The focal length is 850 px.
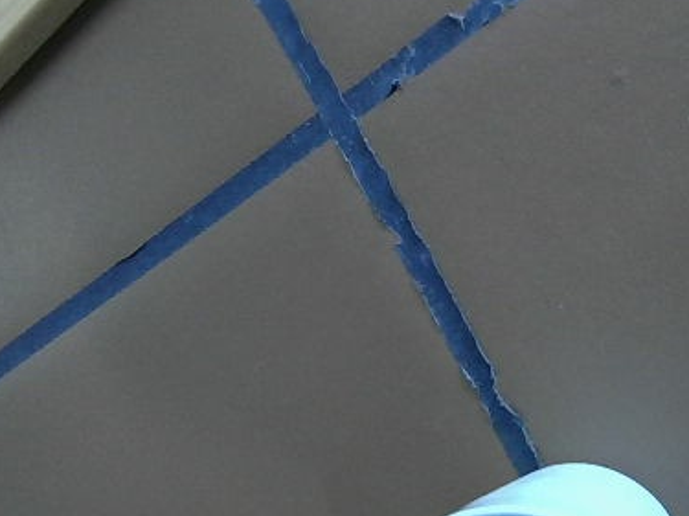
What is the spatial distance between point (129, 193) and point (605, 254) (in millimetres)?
173

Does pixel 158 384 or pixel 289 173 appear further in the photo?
pixel 158 384

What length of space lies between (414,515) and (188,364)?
0.099 metres

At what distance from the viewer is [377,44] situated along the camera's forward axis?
276mm

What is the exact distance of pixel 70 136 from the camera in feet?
1.081

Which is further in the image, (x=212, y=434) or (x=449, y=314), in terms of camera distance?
(x=212, y=434)

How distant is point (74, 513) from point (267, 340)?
115mm

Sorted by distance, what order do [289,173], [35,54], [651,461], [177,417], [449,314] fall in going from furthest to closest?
[35,54] > [177,417] > [289,173] > [449,314] > [651,461]

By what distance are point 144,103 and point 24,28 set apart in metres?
0.053

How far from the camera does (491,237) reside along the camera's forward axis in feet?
0.858

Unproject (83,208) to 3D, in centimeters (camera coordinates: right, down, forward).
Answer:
(-9.9, -1.9, 32.8)

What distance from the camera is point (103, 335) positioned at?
32.6 centimetres

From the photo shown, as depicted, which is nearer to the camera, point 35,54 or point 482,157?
point 482,157

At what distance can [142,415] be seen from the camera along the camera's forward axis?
320mm

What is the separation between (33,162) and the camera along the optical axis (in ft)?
1.107

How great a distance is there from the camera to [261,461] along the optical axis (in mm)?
298

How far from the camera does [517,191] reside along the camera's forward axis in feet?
0.845

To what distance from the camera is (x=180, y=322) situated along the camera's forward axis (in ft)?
1.021

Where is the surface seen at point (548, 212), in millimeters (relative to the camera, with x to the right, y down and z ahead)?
(61, -14, 254)

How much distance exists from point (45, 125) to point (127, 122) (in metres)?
0.039

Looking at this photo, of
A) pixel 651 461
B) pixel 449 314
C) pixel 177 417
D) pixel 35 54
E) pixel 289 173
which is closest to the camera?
pixel 651 461

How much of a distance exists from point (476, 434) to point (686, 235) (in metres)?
0.087

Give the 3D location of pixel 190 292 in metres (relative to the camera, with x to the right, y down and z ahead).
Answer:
(-0.056, 0.013, 0.309)
